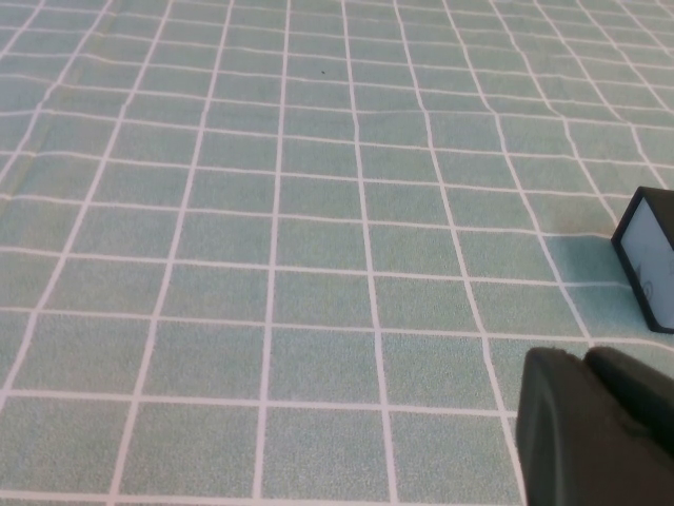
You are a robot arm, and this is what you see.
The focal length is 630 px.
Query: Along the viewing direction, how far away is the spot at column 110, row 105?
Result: 40.5 cm
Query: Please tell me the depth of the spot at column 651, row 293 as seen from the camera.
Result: 30.8 cm
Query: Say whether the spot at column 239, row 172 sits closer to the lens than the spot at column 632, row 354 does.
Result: No
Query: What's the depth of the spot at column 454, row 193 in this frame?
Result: 37.1 cm
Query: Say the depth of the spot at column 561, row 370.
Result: 10.0 cm
